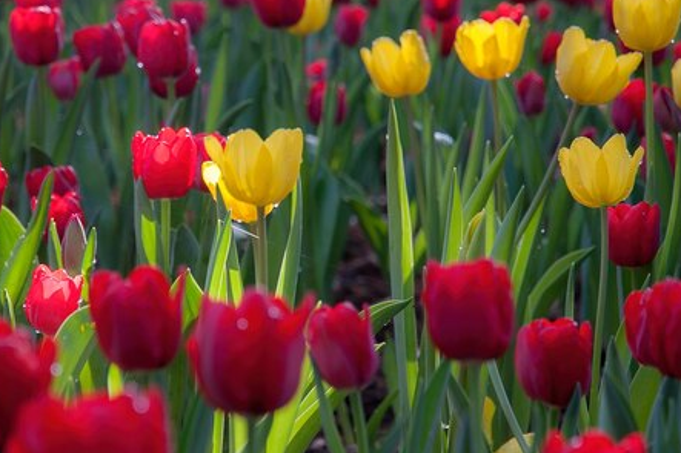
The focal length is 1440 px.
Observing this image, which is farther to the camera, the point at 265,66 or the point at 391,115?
the point at 265,66

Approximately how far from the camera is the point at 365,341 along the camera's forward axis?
1258 mm

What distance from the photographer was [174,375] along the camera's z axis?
1632 mm

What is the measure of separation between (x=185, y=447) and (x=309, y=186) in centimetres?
118

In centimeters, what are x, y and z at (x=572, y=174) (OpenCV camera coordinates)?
(27, -6, 167)

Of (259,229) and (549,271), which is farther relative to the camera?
(549,271)

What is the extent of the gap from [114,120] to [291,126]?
0.39 m

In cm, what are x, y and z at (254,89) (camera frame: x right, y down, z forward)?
(-20, -31, 328)

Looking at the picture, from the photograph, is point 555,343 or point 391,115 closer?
point 555,343

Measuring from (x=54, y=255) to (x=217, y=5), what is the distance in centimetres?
313

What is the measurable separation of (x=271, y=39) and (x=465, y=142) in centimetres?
71

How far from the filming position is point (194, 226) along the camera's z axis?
249cm

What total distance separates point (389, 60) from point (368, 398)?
780mm

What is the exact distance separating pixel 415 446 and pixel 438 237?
71 cm

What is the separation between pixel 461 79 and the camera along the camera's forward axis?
3371mm

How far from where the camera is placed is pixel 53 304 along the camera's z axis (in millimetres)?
1503

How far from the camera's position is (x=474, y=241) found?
167 centimetres

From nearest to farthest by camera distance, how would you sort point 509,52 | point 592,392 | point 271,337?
point 271,337
point 592,392
point 509,52

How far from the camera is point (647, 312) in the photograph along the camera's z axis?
50.4 inches

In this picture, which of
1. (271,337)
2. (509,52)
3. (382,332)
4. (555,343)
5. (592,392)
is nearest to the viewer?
(271,337)

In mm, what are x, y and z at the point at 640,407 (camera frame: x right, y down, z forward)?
(344, 208, 1667)

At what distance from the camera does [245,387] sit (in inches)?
40.4

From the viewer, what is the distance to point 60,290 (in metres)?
1.51
